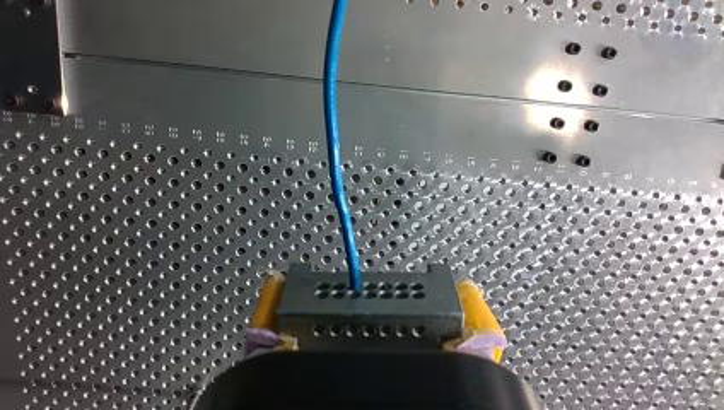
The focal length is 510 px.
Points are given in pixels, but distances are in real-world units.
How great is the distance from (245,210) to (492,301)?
0.253 meters

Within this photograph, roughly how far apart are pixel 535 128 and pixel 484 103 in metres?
0.051

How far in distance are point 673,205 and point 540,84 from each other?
172mm

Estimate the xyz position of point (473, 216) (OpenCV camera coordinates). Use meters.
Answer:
(0.101, -0.003, 0.474)

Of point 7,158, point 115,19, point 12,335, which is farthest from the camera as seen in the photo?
point 12,335

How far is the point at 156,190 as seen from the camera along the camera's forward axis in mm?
462

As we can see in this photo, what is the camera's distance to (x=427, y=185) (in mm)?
464

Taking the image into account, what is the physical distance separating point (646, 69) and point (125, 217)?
47.2 cm

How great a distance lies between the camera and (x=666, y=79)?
437 mm

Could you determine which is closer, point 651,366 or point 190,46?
point 190,46

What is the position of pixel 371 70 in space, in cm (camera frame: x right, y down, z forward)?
(0.6, -12.5, 43.2)

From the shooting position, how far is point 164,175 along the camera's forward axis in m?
0.457

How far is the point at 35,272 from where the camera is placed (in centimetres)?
48.5

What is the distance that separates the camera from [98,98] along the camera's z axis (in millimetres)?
436

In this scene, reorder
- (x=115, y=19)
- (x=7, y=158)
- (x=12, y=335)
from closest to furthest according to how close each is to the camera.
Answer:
(x=115, y=19)
(x=7, y=158)
(x=12, y=335)

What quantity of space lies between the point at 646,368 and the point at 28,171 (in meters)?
0.620

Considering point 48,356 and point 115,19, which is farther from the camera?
point 48,356

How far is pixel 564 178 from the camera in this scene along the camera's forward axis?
46.4 centimetres

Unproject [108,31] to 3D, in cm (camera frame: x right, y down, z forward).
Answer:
(-20.8, -15.3, 42.0)

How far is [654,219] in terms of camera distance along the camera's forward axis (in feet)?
1.566

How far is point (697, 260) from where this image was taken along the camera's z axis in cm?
49.1

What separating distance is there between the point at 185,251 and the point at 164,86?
5.90 inches

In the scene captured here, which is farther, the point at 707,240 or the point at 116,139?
the point at 707,240
